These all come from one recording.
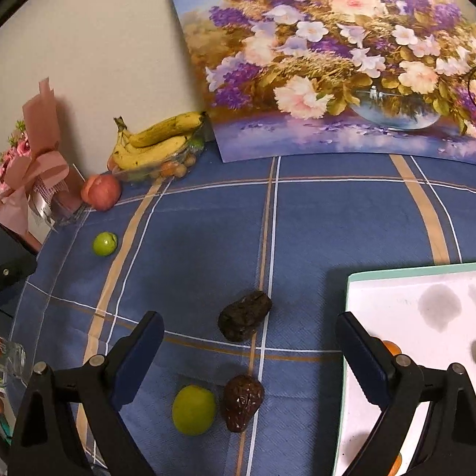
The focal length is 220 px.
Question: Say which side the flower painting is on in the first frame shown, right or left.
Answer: right

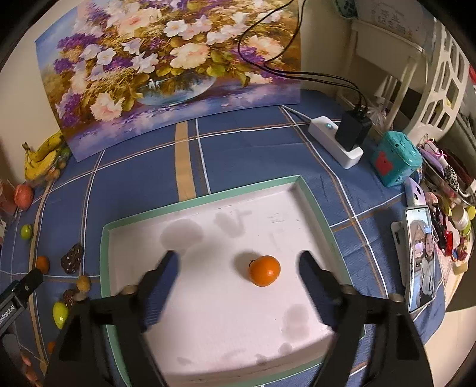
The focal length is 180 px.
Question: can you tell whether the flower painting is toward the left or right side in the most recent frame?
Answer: left

